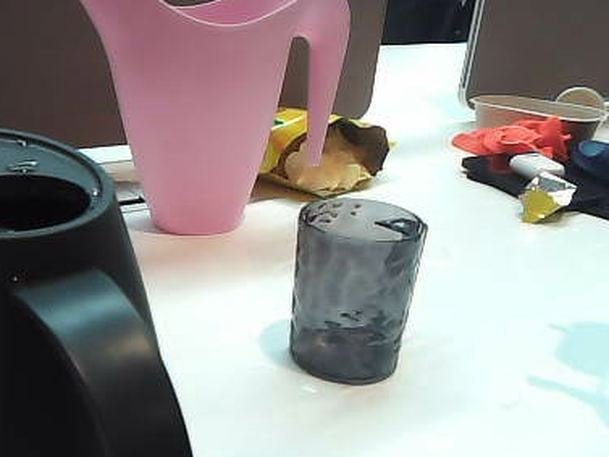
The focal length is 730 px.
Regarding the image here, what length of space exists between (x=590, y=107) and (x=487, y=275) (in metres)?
0.627

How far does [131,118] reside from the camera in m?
0.617

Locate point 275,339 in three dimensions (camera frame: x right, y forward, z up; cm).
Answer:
(-2.0, 49.3, -7.6)

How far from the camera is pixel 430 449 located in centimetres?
39.8

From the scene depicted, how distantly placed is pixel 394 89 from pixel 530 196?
0.677 m

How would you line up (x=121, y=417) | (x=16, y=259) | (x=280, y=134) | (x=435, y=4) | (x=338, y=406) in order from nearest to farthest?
(x=121, y=417)
(x=16, y=259)
(x=338, y=406)
(x=280, y=134)
(x=435, y=4)

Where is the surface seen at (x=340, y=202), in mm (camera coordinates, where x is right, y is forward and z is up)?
(23, 480, 17)

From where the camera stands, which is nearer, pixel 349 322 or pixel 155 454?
pixel 155 454

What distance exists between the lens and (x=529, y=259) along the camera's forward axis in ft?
2.219

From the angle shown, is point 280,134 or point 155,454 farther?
point 280,134

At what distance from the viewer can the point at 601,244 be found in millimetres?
731

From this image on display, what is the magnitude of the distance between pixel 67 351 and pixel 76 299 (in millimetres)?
21

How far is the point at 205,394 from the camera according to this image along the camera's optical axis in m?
0.424

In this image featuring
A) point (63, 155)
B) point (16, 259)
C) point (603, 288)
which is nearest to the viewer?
point (16, 259)

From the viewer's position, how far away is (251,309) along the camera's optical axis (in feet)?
1.741

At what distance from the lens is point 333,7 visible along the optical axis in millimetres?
651

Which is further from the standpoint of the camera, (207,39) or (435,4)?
(435,4)

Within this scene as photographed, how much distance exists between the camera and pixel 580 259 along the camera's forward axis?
27.10 inches

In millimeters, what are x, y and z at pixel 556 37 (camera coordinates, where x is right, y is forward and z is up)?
(395, 1215, 298)

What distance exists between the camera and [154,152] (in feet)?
2.034

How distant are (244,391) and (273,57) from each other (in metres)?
0.299

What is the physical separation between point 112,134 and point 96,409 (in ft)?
2.233

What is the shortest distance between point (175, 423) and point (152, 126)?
0.444 meters
